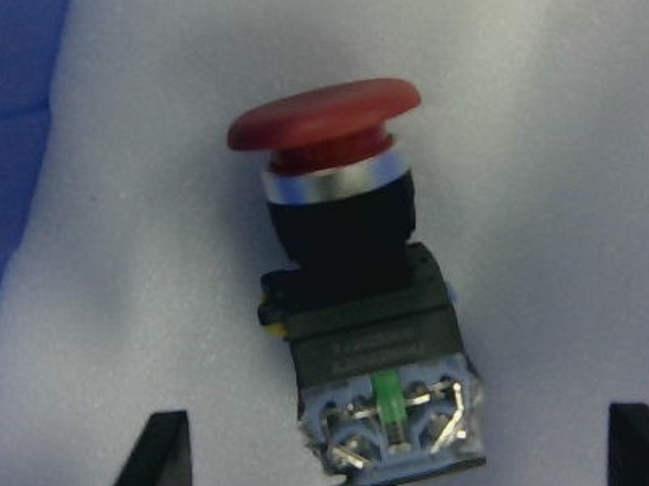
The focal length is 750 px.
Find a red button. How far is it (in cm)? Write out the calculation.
Location: (324, 127)
Endpoints: (231, 147), (405, 112)
Span in the image = √((405 − 231)² + (147 − 112)²) = 177 px
Physical span ≈ 3.4 cm
Depth = focal length × physical span / span in the image = 750 × 3.4 / 177 = 14.4 cm
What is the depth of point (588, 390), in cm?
18.2
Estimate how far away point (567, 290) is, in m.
0.178
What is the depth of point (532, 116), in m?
0.172
